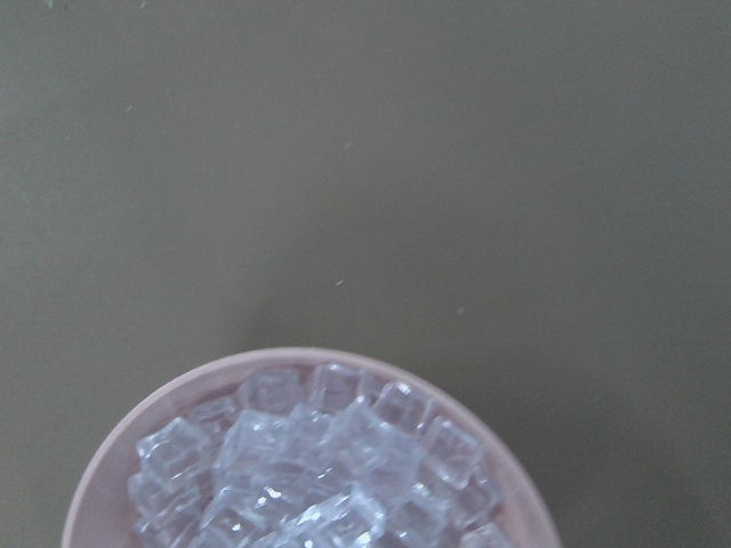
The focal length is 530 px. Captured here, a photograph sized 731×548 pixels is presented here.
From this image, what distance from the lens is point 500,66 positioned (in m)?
0.30

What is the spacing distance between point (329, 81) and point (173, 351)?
18.2cm

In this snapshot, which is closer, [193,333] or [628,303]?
[628,303]

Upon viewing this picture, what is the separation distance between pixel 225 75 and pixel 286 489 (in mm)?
231

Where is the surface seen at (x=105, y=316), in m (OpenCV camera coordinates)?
(-0.155, 0.024, 0.316)

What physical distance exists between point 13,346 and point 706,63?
431 millimetres

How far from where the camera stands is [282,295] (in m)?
0.31

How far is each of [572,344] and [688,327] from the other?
0.06 metres

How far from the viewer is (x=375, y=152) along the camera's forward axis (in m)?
0.30

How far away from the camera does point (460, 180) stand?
11.76 inches

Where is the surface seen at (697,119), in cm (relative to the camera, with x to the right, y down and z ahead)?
(18.0, -8.6, 28.8)

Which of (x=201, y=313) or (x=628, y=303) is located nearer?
(x=628, y=303)

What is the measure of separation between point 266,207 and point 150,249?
0.243ft

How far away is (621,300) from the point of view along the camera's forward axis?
0.953 ft

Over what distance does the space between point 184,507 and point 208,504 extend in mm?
11

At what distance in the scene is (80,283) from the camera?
31.8 cm

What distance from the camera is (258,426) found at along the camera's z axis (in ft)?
0.79

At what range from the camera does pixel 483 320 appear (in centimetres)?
29.7

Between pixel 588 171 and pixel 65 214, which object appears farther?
pixel 65 214

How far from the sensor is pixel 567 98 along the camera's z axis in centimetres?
29.4

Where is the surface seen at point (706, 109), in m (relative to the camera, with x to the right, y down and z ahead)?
(0.185, -0.091, 0.288)
